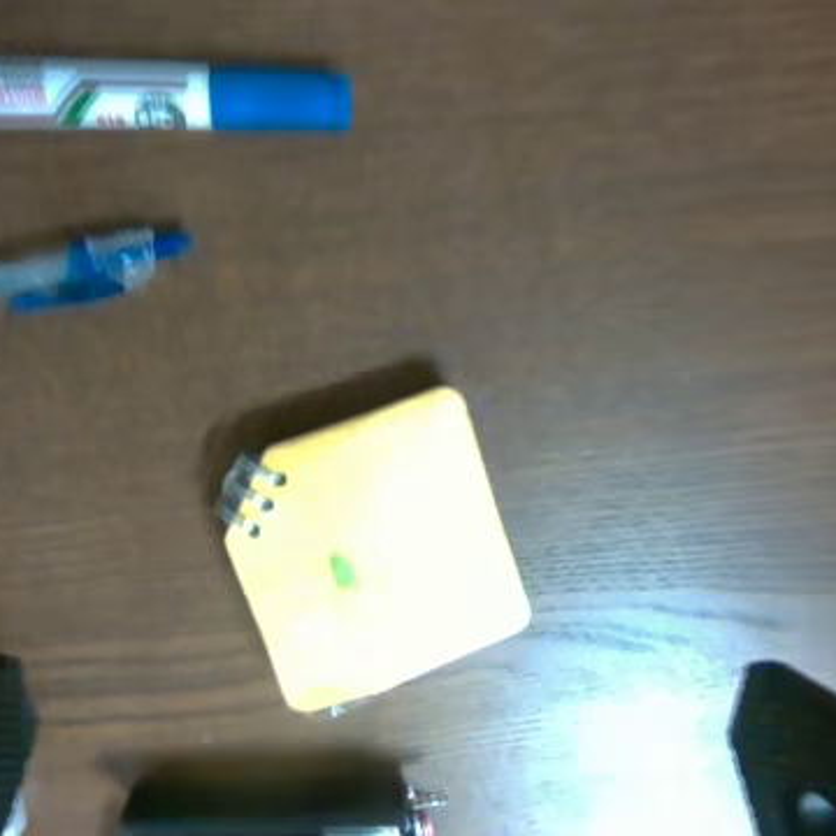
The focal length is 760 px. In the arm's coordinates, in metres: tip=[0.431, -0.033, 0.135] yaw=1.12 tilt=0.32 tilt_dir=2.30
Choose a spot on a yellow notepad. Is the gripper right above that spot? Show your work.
Yellow notepad: pixel (370, 549)
Going straight down, the gripper lands at: (333, 475)
Error right in the image ≈ 0.011 m
Error up in the image ≈ -0.023 m
Image right, in the arm's axes = (cos(yaw), sin(yaw)) = (cos(1.12), sin(1.12)) = (0.436, 0.900)
Image up, in the arm's axes = (-sin(yaw), cos(yaw)) = (-0.900, 0.436)
Move = error right × image right + error up × image up = 0.011 × (0.436, 0.900) + (-0.023) × (-0.900, 0.436) = (0.025, 0.000) m
Target = tip + move = (0.431, -0.033) + (0.025, 0.000) = (0.456, -0.033) m
Distance to move = √(0.025² + 0.000²) = 0.025 m
Lined up (within 0.02 m)? 0.025 ≥ 0.02, so no
